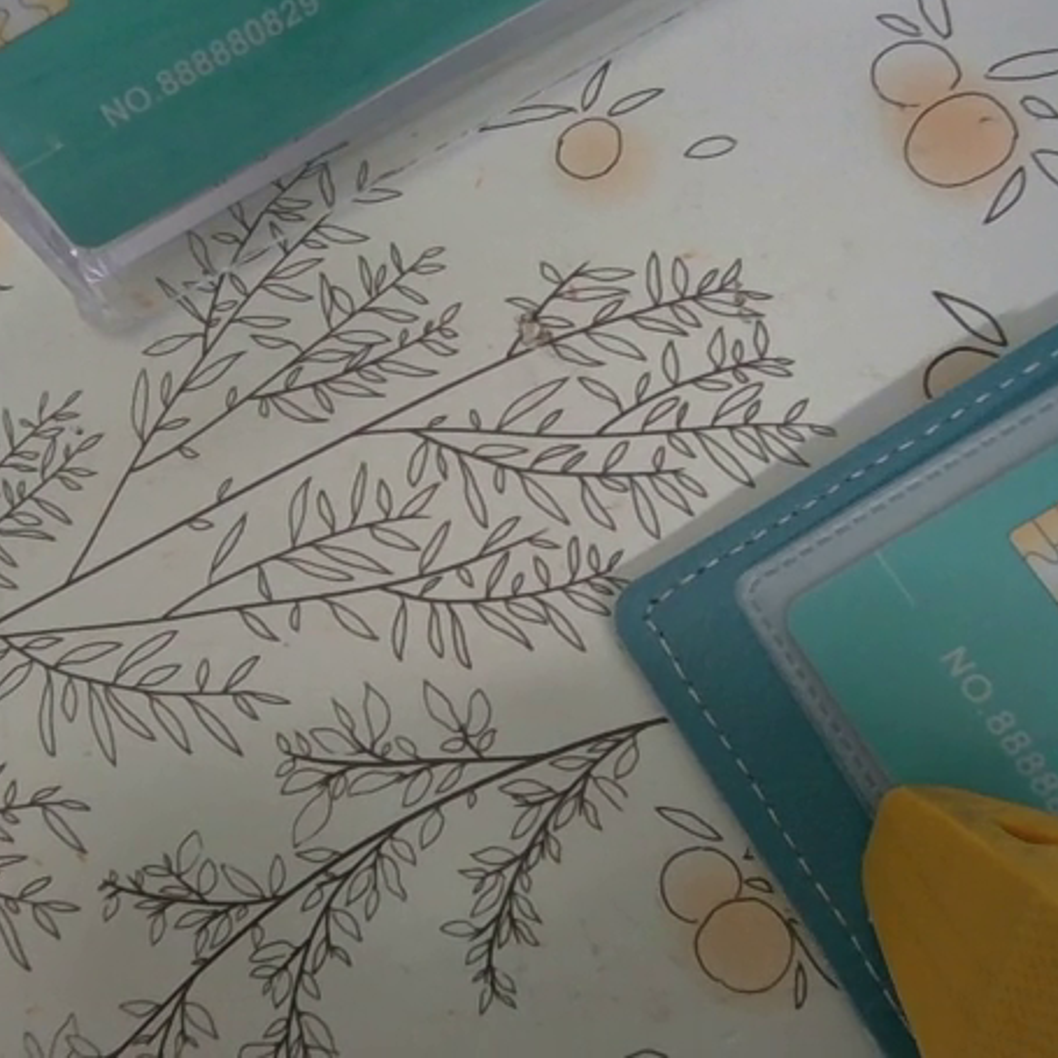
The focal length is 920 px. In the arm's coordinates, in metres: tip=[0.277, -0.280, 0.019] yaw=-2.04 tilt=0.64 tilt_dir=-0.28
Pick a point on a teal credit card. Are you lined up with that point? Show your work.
Teal credit card: pixel (984, 649)
Where the gripper would land if lowered straight down: (438, 822)
Offset right in the picture ≈ 0.058 m
Offset up in the picture ≈ 0.018 m
Picture right, in the arm's axes = (cos(yaw), sin(yaw)) = (cos(-2.04), sin(-2.04)) = (-0.452, -0.892)
Picture up, in the arm's axes = (-sin(yaw), cos(yaw)) = (0.892, -0.452)
Move = offset right × picture right + offset up × picture up = 0.058 × (-0.452, -0.892) + 0.018 × (0.892, -0.452) = (-0.010, -0.060) m
Target = tip + move = (0.277, -0.280) + (-0.010, -0.060) = (0.267, -0.340) m
Length of the move = √((-0.010)² + (-0.060)²) = 0.061 m
Lined up (within 0.02 m)? 0.061 ≥ 0.02, so no
